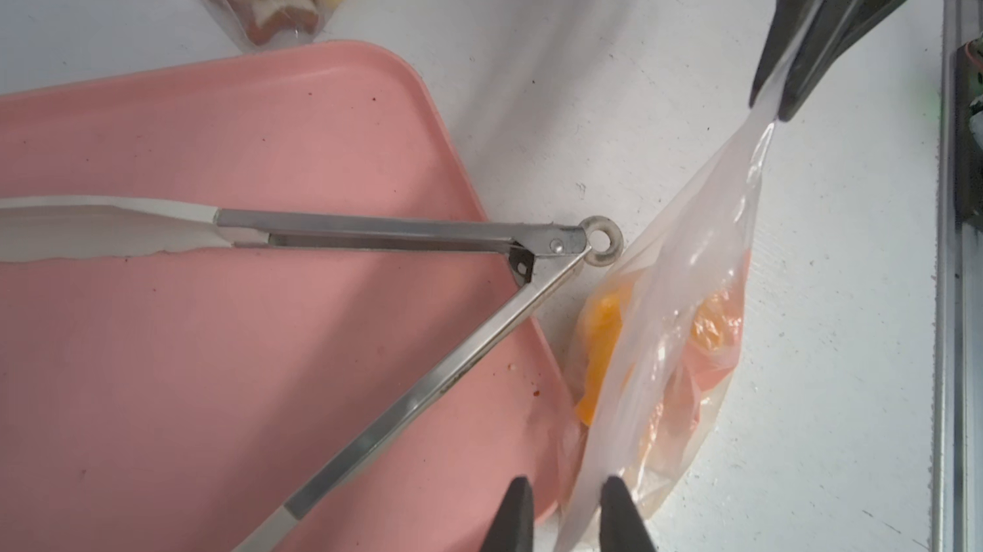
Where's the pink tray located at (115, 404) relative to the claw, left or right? Left
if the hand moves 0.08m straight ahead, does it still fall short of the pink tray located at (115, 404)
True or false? False
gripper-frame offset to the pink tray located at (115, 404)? Left by 0.145m / down by 0.029m / forward by 0.047m
